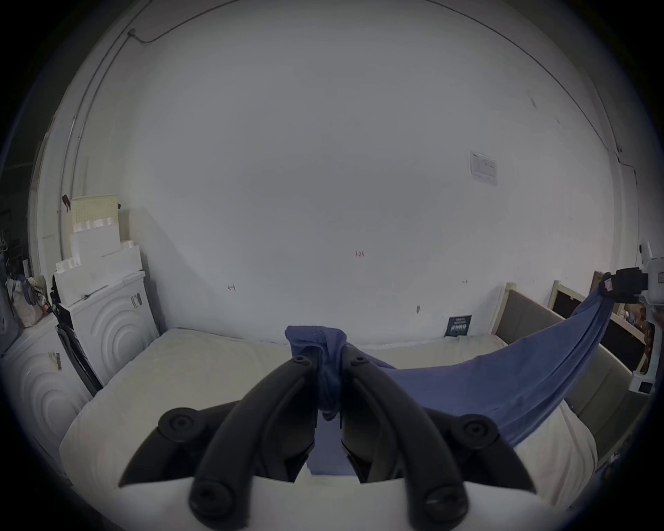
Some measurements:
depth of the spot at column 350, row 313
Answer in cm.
94.2 centimeters

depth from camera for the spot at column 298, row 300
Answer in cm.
91.9 centimeters

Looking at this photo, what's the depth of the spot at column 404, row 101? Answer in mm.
682 millimeters

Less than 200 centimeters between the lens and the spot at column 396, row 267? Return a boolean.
True

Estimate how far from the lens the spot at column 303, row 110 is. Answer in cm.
70.0 centimeters

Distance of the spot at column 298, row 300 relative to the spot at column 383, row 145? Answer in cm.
81.8 centimeters

